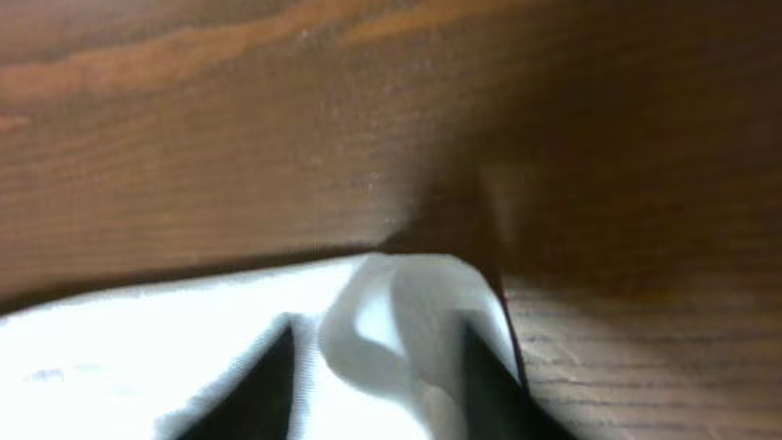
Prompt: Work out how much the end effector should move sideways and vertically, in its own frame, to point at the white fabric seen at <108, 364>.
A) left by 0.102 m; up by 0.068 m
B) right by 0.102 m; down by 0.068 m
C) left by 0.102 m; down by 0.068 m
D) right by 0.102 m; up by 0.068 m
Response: C)

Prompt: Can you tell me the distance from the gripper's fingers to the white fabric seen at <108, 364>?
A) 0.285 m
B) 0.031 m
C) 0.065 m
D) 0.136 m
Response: D)

